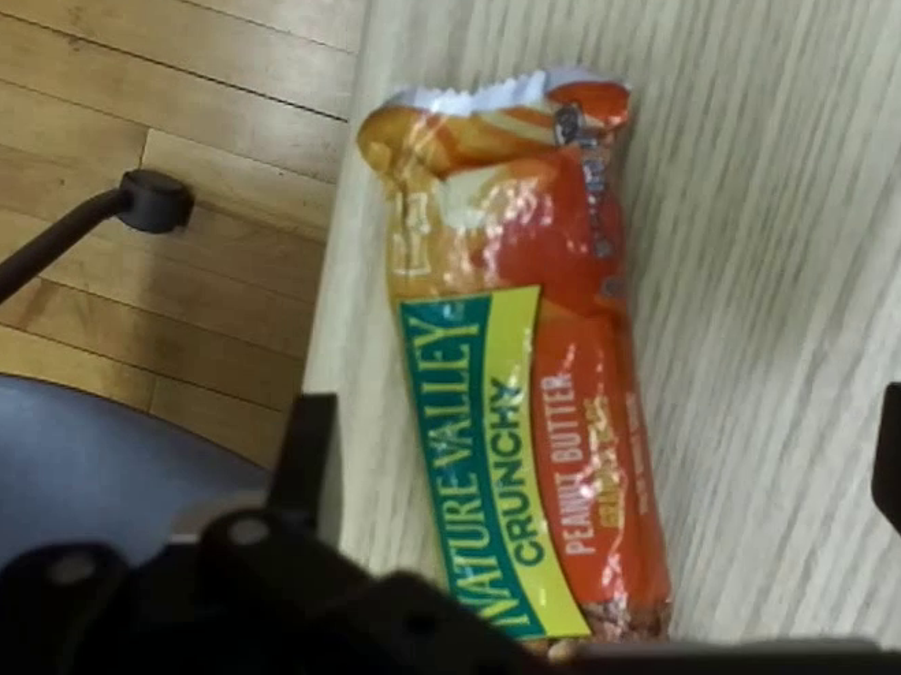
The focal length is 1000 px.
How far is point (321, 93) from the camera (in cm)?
89.5
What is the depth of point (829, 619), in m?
0.202
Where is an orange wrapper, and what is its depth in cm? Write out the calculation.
Pixel: (488, 157)
Edges: (408, 370), (630, 351)
Apparent size = √((630 − 408)² + (370 − 351)²) = 223 px
Physical size ≈ 4.0 cm
Distance = focal length × physical size ÷ apparent size = 1000 × 4.0 ÷ 223 = 17.9 cm
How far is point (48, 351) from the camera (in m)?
0.992
